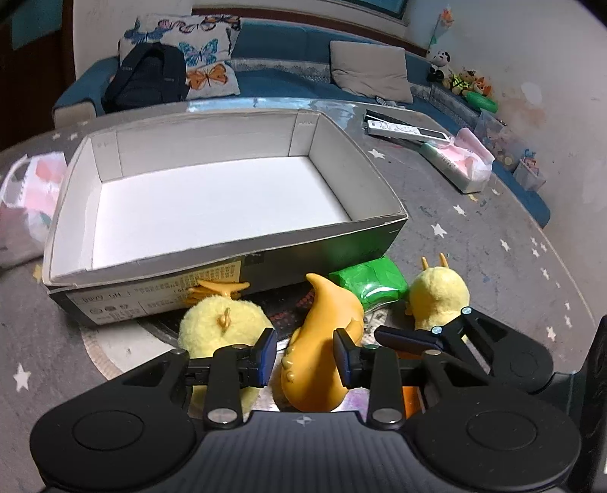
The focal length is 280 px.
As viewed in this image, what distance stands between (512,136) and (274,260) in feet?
6.44

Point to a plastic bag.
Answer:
[30, 197]

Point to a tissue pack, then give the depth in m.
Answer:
(458, 165), 0.404 m

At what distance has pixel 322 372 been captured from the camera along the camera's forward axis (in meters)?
0.15

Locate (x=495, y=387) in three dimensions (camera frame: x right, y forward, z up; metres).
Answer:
(0.055, 0.062, -0.035)

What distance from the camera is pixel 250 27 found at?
1177 mm

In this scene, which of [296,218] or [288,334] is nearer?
[288,334]

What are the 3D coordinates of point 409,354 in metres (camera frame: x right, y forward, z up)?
(0.074, 0.184, -0.062)

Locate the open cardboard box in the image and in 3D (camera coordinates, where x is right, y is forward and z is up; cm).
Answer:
(227, 261), at (-4.7, 16.4, 0.3)

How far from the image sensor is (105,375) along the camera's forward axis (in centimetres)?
15.7

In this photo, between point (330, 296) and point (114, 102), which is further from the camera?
point (114, 102)

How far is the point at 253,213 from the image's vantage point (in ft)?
0.90

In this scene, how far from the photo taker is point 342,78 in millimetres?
1550

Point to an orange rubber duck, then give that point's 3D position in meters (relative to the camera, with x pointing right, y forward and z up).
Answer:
(323, 341), at (0.010, 0.159, -0.043)

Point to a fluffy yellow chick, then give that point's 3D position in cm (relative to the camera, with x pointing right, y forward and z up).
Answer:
(220, 330), at (-4.9, 15.5, -3.6)

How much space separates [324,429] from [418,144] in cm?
51.8

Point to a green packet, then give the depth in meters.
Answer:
(368,282), 0.233 meters

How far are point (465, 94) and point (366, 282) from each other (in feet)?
7.45

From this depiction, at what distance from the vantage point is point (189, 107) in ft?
1.32

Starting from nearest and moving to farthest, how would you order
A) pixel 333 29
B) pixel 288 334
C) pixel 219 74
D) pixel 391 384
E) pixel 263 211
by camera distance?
pixel 391 384
pixel 288 334
pixel 263 211
pixel 219 74
pixel 333 29

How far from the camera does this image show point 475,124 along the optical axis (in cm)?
154.2

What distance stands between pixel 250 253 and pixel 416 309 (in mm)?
142

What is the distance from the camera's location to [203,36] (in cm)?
99.8
